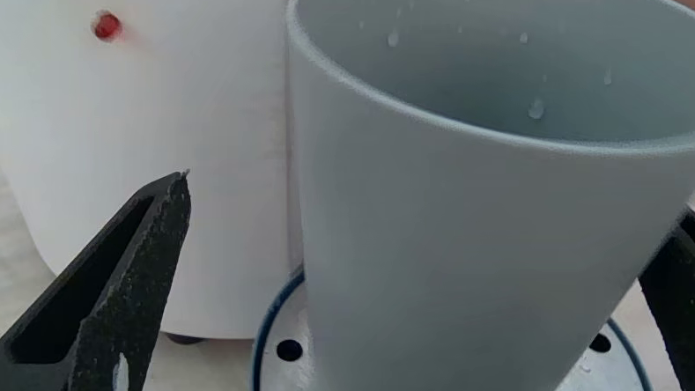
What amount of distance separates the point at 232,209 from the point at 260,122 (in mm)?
30

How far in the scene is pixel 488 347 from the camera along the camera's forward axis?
9.5cm

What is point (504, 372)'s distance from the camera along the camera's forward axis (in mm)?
101

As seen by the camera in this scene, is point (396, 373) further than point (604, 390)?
No

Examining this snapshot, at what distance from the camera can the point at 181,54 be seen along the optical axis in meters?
0.140

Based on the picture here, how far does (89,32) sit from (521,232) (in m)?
0.114

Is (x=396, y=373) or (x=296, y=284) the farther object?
(x=296, y=284)

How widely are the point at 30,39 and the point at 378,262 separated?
0.366ft

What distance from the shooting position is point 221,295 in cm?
19.1

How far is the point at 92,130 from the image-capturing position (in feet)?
0.518

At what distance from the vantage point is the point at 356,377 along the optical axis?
4.45 inches

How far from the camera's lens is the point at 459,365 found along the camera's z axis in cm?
9.9

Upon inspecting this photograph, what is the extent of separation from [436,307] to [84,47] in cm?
10.8

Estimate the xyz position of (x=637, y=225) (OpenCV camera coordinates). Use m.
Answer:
(0.040, 0.004, 0.079)

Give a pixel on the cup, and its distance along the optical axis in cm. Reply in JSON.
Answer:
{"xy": [474, 243], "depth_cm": 7.9}

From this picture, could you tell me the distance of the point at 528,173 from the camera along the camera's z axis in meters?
0.069

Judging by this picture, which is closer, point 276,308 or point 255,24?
point 255,24

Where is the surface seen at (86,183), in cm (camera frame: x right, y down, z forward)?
(-7.9, -0.4, 17.3)
